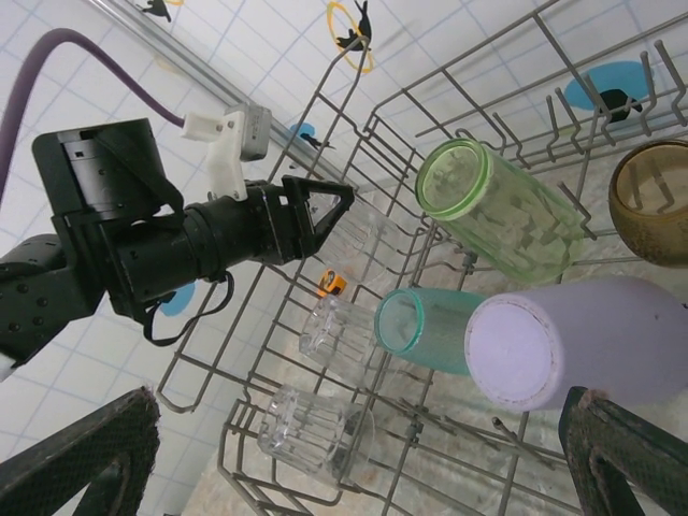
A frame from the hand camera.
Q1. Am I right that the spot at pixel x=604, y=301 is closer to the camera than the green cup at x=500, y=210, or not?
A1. yes

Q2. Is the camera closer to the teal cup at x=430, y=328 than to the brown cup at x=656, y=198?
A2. no

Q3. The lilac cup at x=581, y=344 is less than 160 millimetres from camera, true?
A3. no

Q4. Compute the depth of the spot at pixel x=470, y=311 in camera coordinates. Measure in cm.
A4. 35.1 centimetres

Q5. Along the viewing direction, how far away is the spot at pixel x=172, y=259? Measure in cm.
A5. 29.5 centimetres

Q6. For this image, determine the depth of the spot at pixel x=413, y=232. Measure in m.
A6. 0.640 metres

